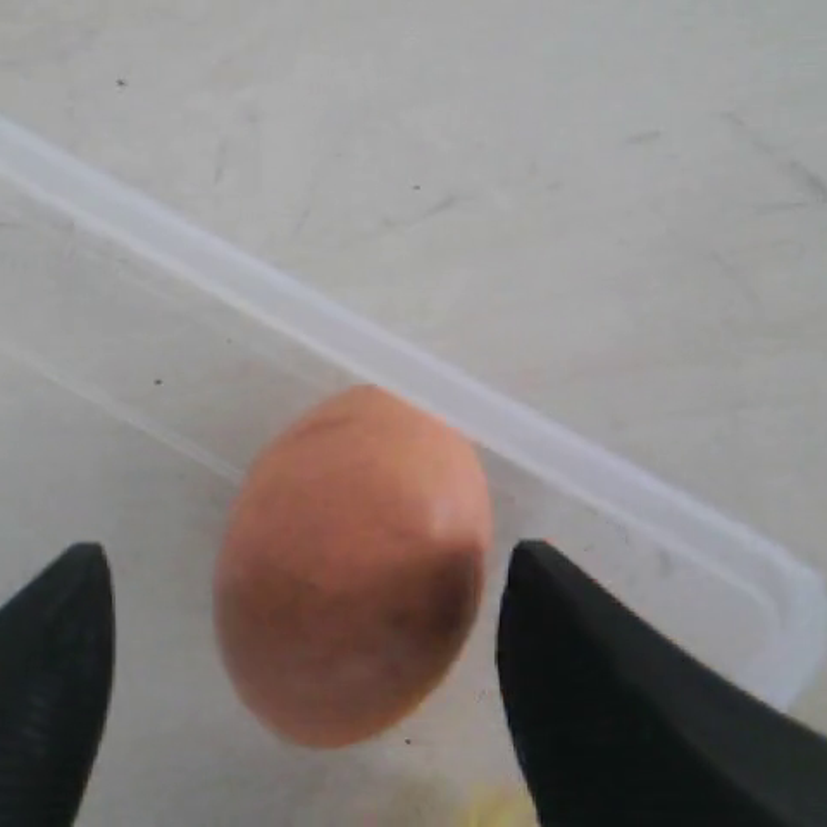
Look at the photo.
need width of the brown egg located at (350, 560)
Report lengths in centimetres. About 3.8 centimetres.
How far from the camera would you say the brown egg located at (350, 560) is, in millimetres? About 115 millimetres.
